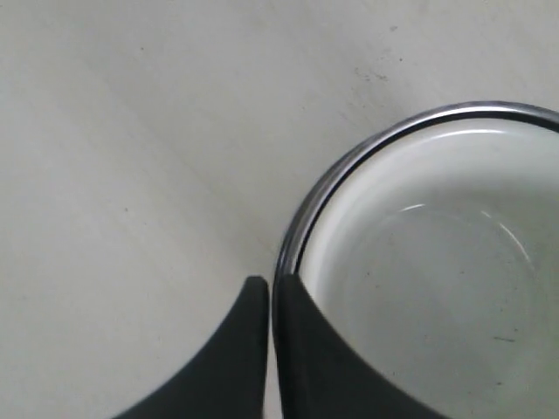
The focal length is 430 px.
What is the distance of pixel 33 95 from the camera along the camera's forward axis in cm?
21.1

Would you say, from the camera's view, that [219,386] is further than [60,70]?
No

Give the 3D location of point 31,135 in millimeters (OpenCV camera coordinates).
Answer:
(-119, -27, 209)

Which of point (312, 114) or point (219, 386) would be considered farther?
point (312, 114)

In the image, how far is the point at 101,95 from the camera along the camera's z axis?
213 mm

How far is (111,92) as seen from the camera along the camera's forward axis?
21.3cm

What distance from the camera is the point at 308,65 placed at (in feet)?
0.731

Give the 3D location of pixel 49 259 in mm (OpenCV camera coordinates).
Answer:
(-107, 32, 202)

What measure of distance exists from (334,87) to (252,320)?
0.522 feet

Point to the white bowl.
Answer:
(437, 263)

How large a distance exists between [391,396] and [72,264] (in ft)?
0.587

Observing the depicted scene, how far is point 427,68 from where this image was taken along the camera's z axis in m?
0.228

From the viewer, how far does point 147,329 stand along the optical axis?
0.201 m

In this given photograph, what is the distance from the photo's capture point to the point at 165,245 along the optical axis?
0.206 metres

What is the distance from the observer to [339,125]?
0.220 metres

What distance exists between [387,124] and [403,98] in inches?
0.66

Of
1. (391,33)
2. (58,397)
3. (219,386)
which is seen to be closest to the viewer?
(219,386)

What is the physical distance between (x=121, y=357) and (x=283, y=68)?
159 mm
